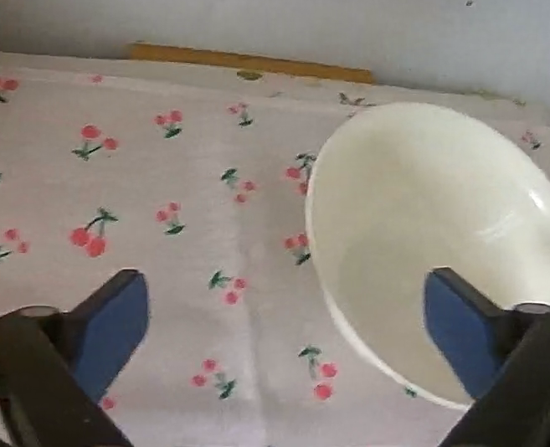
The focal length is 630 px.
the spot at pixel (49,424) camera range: 69 millimeters.
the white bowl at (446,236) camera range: 217 millimeters.
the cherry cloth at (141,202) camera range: 210 millimeters.
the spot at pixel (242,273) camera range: 210 millimeters.
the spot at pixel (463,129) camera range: 217 millimeters.
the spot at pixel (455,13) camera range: 263 millimeters.
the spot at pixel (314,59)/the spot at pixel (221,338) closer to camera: The spot at pixel (221,338).
